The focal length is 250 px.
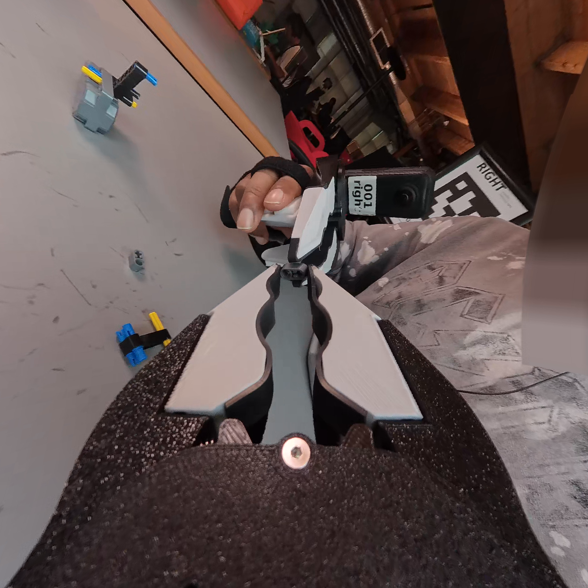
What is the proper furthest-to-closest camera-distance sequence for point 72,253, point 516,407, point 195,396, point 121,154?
point 121,154 → point 516,407 → point 72,253 → point 195,396

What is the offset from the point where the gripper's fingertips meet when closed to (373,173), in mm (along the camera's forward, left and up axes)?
(91, -78, 105)

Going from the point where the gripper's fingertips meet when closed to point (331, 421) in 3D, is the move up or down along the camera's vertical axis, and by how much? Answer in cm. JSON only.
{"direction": "down", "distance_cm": 5.4}

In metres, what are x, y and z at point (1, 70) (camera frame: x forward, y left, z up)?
(0.183, 0.216, 0.165)

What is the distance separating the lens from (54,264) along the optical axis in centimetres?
14.6

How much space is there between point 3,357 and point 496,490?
18.4 cm

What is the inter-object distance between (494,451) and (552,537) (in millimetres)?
197

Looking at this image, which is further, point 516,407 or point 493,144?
point 493,144

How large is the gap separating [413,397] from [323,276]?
0.069 metres

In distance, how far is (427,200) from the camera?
22.7 cm

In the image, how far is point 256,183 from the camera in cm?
18.3

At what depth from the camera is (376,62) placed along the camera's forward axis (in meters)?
4.502

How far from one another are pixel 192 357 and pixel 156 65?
53.3 cm

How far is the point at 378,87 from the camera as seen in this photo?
15.993 feet

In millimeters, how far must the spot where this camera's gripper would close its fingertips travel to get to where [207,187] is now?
246

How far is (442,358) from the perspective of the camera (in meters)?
0.241

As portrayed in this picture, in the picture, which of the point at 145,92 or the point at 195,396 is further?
the point at 145,92

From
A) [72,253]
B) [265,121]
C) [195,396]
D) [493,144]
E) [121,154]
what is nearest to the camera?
[195,396]

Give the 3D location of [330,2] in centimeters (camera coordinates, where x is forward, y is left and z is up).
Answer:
(412.4, -60.7, 487.2)

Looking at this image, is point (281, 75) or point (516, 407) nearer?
point (516, 407)

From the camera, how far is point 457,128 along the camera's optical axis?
4784mm

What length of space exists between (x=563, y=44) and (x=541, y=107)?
0.598 metres

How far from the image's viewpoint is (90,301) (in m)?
0.151

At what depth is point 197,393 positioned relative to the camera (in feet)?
0.222

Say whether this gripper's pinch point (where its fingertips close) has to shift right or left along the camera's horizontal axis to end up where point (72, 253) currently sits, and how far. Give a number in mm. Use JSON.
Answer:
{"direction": "left", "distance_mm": 141}

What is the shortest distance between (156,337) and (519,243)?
400mm

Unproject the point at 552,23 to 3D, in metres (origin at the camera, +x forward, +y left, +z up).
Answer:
(2.727, -2.863, 2.991)
